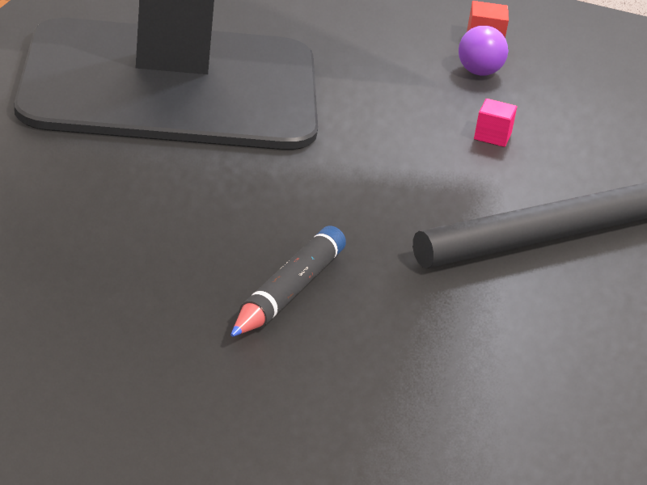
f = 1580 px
How much distance separates the camera from pixel [603, 11]?
a: 0.787 m
b: 2.534 m
c: 4.546 m
d: 1.412 m
d
Let me know whether the ball at [483, 50] is farther from the camera than 2.4 m.
a: Yes
b: No
b
please estimate depth for the block at [495, 122]
a: 0.585 m
b: 2.336 m
c: 0.293 m
d: 1.169 m
d
Depth comparison between pixel [488, 115] and pixel [598, 397]: which is farther?
a: pixel [488, 115]
b: pixel [598, 397]
a
Has the marker at [289, 280] got more than 2 m of space between it and the camera?
a: No
b: Yes
a
